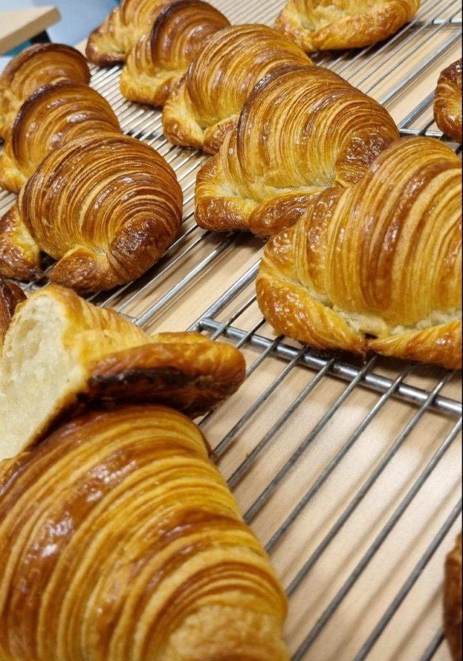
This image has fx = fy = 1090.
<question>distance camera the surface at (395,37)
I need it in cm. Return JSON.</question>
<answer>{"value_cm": 80.1}</answer>
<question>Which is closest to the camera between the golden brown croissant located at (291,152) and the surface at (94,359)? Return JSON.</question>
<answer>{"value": "surface at (94,359)"}</answer>
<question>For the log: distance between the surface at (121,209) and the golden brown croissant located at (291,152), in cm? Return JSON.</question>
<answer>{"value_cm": 11.5}</answer>
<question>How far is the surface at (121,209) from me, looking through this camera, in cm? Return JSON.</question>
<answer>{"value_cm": 68.2}</answer>
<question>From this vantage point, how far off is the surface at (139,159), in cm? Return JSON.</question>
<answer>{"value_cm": 70.6}</answer>
